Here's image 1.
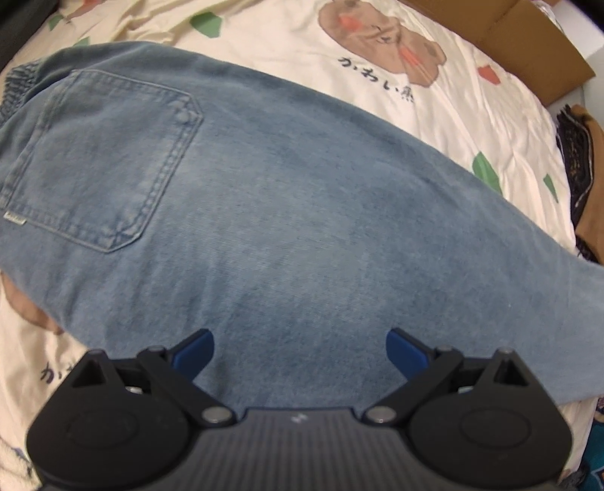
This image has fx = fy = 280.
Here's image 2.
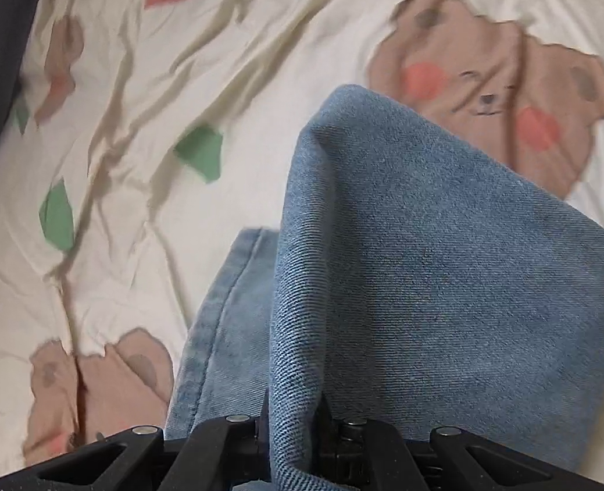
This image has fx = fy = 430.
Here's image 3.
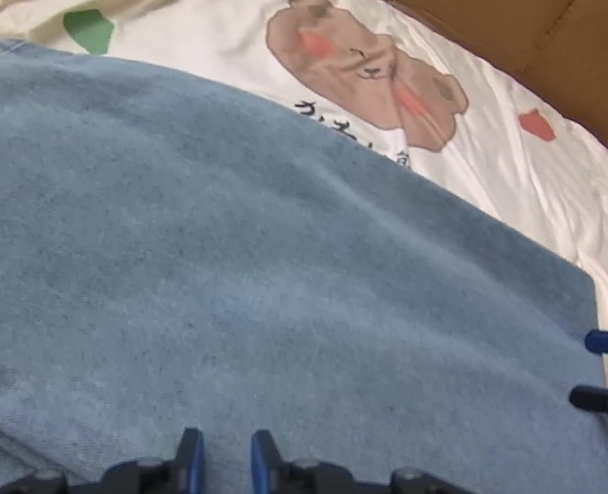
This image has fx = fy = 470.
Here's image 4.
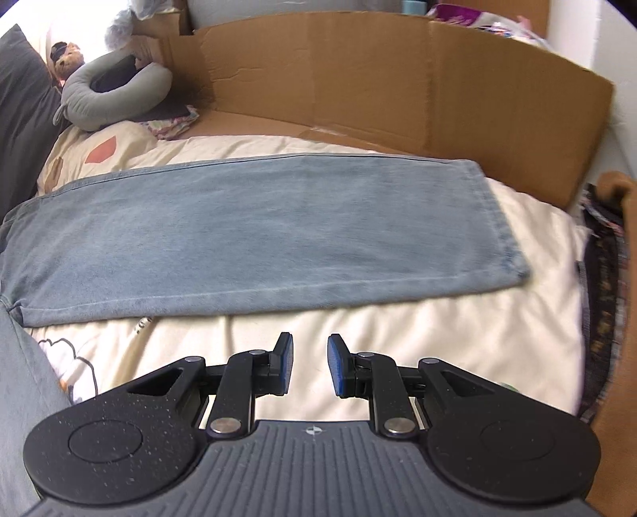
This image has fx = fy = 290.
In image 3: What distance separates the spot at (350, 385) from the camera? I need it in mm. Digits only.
202
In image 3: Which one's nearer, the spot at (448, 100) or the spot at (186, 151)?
spot at (186, 151)
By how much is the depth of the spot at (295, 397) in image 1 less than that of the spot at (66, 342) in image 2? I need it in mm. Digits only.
167
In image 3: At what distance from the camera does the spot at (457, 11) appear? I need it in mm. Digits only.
592
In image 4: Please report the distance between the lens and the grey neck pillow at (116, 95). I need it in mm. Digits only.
445
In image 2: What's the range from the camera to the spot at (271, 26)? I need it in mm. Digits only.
388
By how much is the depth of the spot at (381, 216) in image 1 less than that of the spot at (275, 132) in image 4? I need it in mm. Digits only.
269
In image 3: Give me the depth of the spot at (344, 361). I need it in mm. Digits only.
207
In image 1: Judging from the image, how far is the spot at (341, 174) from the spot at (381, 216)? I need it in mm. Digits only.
50
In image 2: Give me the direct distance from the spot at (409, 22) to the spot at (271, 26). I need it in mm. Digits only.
131
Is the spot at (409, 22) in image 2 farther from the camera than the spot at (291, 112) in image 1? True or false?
True
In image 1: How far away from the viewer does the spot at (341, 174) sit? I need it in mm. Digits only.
228
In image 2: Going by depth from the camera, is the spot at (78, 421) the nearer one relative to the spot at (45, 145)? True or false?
True
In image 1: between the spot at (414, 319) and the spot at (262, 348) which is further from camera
spot at (414, 319)
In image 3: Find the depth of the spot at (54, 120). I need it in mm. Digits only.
205
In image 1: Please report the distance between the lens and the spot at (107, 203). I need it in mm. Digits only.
174
